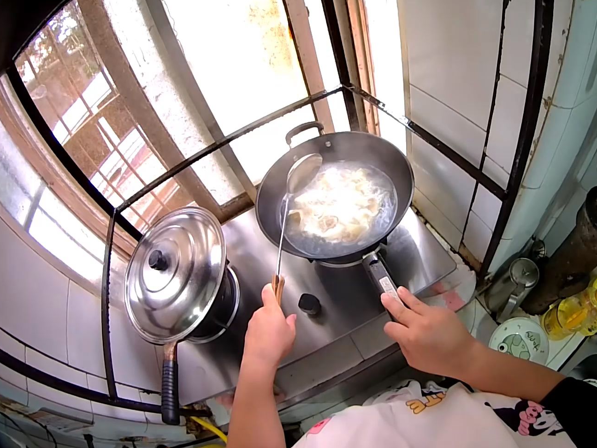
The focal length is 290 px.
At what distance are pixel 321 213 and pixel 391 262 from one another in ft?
0.640

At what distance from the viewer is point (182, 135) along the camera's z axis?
2.161ft

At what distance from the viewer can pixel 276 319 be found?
1.361 ft

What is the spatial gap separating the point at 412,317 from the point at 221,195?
0.698m

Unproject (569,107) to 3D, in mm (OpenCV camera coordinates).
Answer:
(303, -139, 195)

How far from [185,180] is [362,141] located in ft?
1.684

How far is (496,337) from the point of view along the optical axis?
1.912 feet

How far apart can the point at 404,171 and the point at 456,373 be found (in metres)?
0.404

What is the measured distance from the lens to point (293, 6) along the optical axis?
0.532 meters

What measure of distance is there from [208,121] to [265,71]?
18.6 centimetres

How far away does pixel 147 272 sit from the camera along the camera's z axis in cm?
57.3

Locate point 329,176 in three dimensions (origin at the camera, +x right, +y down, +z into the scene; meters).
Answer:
(0.071, -0.111, 0.667)

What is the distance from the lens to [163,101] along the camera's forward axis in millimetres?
593

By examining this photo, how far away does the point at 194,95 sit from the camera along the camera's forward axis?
0.604 meters

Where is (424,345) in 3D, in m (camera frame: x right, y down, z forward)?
(0.138, 0.144, 0.285)

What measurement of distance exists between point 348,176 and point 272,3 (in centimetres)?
46.8

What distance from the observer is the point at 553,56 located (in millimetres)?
170

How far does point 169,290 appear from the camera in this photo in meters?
0.532
